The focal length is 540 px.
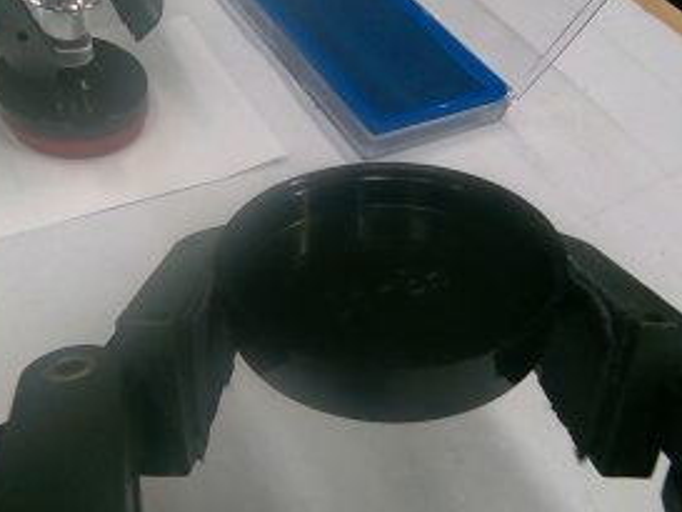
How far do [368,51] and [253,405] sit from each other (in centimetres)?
17.4

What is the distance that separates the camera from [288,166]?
0.217 metres

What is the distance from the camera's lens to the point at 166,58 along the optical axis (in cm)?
23.8

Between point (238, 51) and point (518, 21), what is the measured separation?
19.0 centimetres

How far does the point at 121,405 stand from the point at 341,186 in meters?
0.072

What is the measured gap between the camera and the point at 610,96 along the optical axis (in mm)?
313

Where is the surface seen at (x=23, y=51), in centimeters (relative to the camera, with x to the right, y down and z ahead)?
(-9.9, -6.4, 16.6)

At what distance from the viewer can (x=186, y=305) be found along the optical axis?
0.077 metres

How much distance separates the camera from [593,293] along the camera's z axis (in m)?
0.084

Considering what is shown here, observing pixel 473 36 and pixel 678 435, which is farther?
pixel 473 36

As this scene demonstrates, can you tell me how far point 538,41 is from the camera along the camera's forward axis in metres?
0.333

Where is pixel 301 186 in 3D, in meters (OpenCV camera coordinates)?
(-0.009, -0.015, 0.117)

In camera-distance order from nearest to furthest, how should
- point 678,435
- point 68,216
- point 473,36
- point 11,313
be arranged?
point 678,435
point 11,313
point 68,216
point 473,36

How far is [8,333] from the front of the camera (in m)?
0.152

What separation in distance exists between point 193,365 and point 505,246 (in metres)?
0.066

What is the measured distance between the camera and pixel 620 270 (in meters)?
0.090

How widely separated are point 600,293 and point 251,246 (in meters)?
0.062

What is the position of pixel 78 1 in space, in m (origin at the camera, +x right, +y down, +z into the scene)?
(-0.080, -0.078, 0.162)

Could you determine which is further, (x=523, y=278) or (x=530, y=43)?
(x=530, y=43)

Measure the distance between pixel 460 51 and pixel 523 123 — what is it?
0.048 metres

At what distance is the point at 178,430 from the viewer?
0.239 ft

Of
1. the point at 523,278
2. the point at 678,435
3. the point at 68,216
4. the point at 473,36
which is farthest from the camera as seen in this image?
the point at 473,36

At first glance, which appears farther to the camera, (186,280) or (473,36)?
(473,36)
